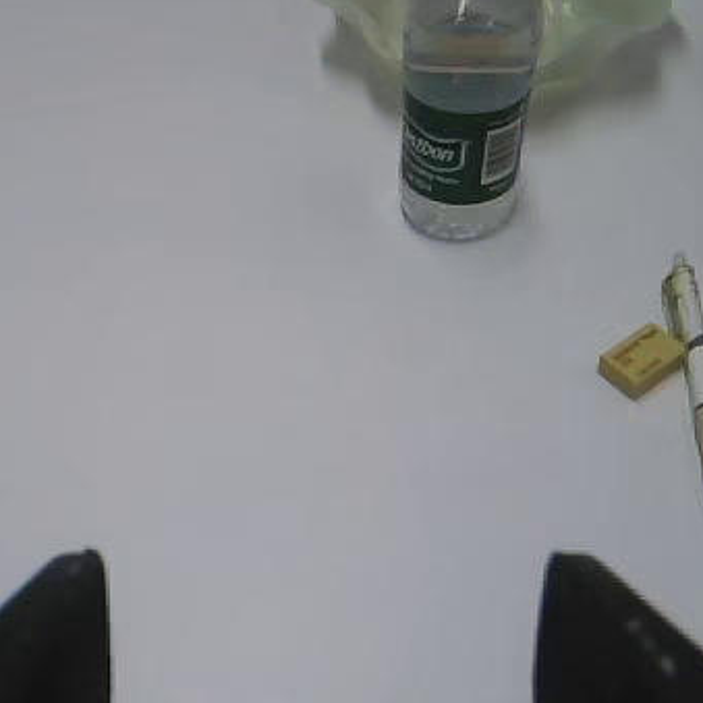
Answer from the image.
**Question:** Going straight to the bottle at column 473, row 15 from the eraser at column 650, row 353, does the wrist move toward the image's right or left side?
**Answer:** left

**Question:** A lid slides in horizontally and hides the bottle at column 473, row 15 only after hiding the eraser. From which side of the image does it enter: right or left?
**Answer:** right

